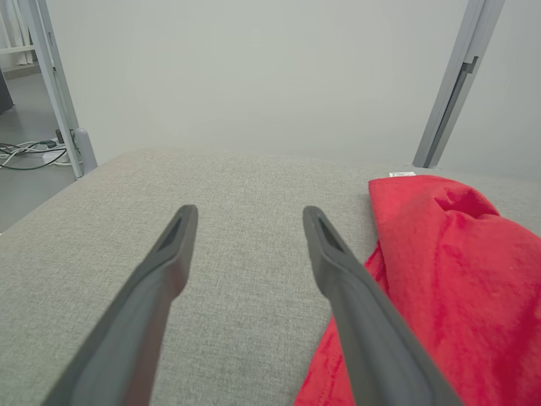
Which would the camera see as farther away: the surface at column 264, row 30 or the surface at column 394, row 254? Of the surface at column 264, row 30 and the surface at column 394, row 254, the camera is farther from the surface at column 264, row 30.
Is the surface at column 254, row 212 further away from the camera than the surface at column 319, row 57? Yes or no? No
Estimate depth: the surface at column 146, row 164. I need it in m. The estimated depth of the surface at column 146, row 164 from the camera is 0.404 meters.
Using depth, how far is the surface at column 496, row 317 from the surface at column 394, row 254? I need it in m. The surface at column 496, row 317 and the surface at column 394, row 254 are 0.071 meters apart.
